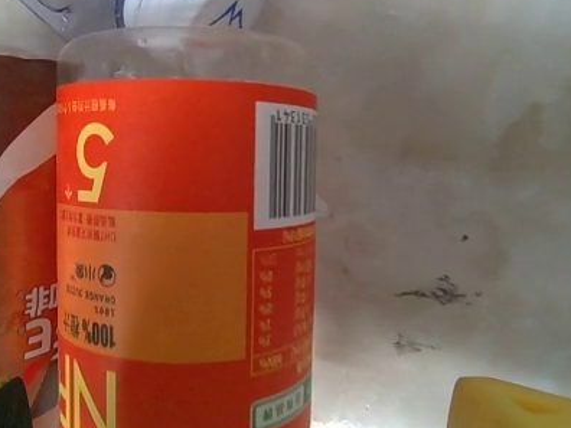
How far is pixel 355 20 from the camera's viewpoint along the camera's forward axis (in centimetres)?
15.2

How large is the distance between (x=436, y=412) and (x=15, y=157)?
120mm

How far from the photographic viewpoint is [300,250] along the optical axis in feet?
0.381

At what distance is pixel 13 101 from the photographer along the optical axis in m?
0.117

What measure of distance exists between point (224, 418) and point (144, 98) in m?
0.061

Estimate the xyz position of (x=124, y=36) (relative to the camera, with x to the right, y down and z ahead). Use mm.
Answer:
(-32, -35, 108)

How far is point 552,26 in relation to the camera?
142mm

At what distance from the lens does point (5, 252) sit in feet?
0.394

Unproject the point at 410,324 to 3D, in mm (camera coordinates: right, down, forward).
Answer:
(32, 29, 151)

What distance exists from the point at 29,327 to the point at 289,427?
6.2 centimetres

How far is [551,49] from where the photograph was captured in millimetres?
142

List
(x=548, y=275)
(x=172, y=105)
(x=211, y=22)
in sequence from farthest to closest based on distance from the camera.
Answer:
(x=548, y=275) > (x=211, y=22) > (x=172, y=105)

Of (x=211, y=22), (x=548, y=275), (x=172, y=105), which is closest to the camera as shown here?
(x=172, y=105)

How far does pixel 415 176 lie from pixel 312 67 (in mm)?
40

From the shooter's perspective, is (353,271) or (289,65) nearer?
(289,65)

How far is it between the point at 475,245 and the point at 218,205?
0.075 meters

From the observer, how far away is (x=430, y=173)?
14.9cm

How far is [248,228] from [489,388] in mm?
47

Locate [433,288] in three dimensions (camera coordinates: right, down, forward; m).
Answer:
(0.037, 0.019, 0.150)

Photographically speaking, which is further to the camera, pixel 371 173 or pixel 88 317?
pixel 371 173

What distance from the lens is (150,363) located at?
0.335 feet

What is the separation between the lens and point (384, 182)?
15.2 centimetres

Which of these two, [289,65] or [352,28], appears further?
[352,28]
